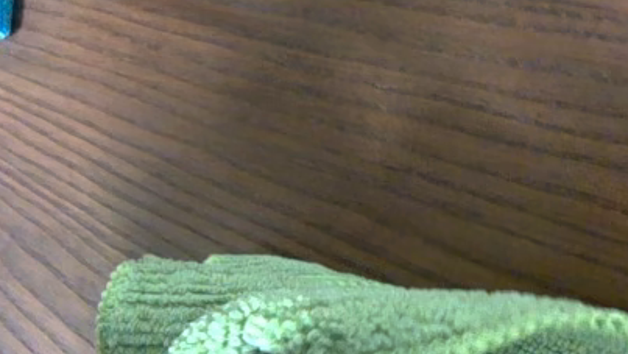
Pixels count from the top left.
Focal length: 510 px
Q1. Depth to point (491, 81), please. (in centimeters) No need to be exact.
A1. Estimated at 11 centimeters.

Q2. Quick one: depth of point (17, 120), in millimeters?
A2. Close to 203 millimeters.

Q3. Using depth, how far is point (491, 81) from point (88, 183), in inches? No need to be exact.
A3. About 5 inches apart.

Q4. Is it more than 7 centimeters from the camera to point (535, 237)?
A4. yes

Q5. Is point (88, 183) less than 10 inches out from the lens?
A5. yes

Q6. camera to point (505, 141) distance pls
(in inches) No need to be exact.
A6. Maybe 4 inches.

